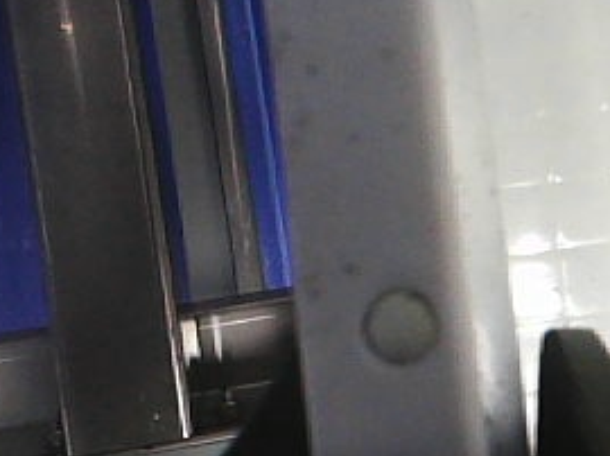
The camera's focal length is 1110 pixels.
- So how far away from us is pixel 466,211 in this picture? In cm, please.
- 8.6cm or so.
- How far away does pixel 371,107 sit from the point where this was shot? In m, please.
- 0.084m.
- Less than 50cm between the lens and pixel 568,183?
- Yes
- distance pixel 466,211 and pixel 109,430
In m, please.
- approx 0.296m
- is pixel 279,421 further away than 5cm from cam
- Yes
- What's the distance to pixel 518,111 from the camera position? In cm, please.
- 30.4cm from the camera.
